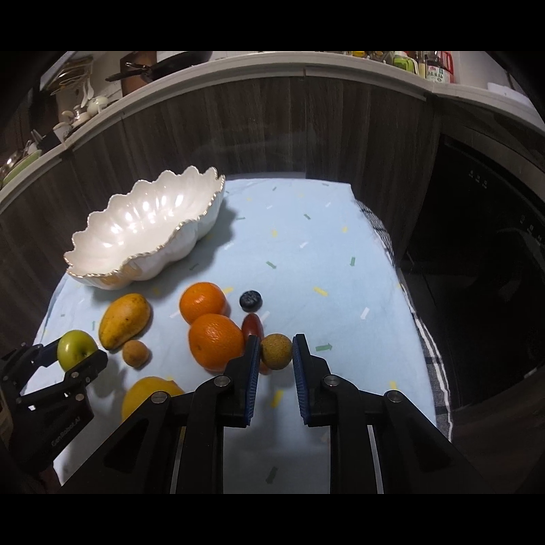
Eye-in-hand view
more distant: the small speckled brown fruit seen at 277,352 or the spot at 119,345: the spot at 119,345
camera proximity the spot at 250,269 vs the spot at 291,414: the spot at 291,414
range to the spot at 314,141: 48.2 centimeters
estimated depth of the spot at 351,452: 4.0 centimeters
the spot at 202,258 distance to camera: 26.0 centimeters
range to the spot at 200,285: 18.8 centimeters
